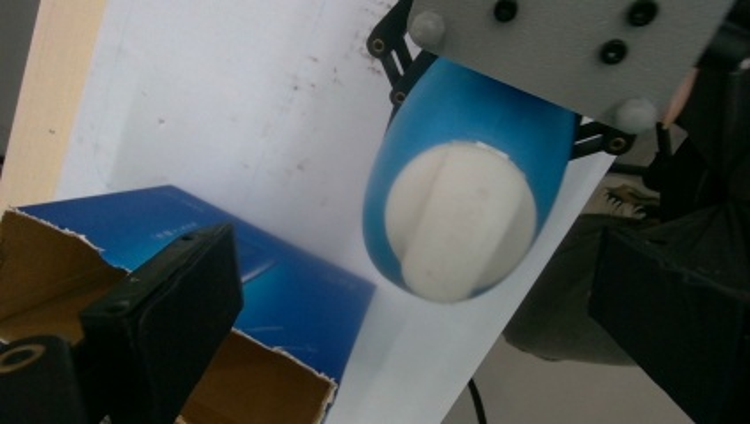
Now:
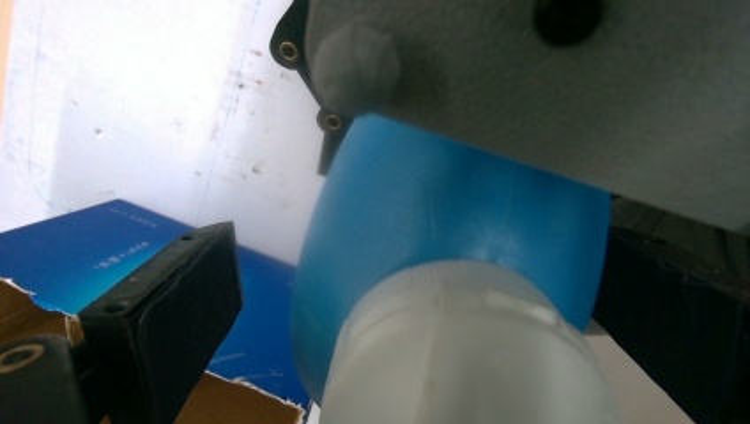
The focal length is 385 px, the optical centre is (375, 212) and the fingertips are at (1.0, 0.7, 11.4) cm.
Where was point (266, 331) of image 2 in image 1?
[302, 312]
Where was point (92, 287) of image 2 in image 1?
[150, 253]
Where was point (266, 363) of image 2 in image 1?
[302, 338]
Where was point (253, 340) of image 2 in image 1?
[289, 316]
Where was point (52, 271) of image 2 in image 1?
[118, 235]
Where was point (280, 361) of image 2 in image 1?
[315, 339]
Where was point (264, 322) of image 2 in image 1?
[300, 304]
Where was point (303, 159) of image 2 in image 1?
[344, 160]
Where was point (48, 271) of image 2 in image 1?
[115, 234]
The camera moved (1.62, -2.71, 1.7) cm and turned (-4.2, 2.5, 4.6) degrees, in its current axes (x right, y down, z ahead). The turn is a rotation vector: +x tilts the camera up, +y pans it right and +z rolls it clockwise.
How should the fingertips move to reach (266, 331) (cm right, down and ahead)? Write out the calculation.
Same point in image 1: (302, 312)
Lens distortion: small
Corrected for the turn = (302, 312) rotated by (4.2, -2.5, -4.6) degrees = (293, 289)
Shift in y = 289 - 331 = -42 px
Pixels from centre = 289 - 212 = 77 px
Depth = (focal length * move down - pixels from centre * move ahead) / shift = (385 * (-2.71) - 77 * 1.7) / (-42) = (-1043.35 - 130.9) / (-42) = -1174.25 / (-42) = 28.0 cm
Right of the camera = (x - centre x) * depth / focal length = (266 - 375) * 28.0 / 385 = -7.9 cm
Down from the camera = (y - centre y) * depth / focal length = (331 - 212) * 28.0 / 385 = 8.7 cm
From the fingertips = (right, down, depth) - fingertips = (-7.9, 8.7, 28.0) - (1.0, 0.7, 11.4) = (-8.9, 8.0, 16.6) cm
Between the fingers? no
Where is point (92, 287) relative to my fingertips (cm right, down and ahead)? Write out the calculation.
Same point in image 1: (150, 253)
Lens distortion: small
Corrected for the turn = (150, 253) rotated by (4.2, -2.5, -4.6) degrees = (132, 244)
Shift in y = 244 - 287 = -43 px
Pixels from centre = 244 - 212 = 32 px
Depth = (focal length * move down - pixels from centre * move ahead) / shift = (385 * (-2.71) - 32 * 1.7) / (-43) = (-1043.35 - 54.4) / (-43) = -1097.75 / (-43) = 25.5 cm
Right of the camera ~ -18.9 cm
Down from the camera ~ 5.0 cm
From the fingertips = (right, down, depth) - fingertips = (-18.9, 5.0, 25.5) - (1.0, 0.7, 11.4) = (-19.9, 4.3, 14.1) cm
Between the fingers? no
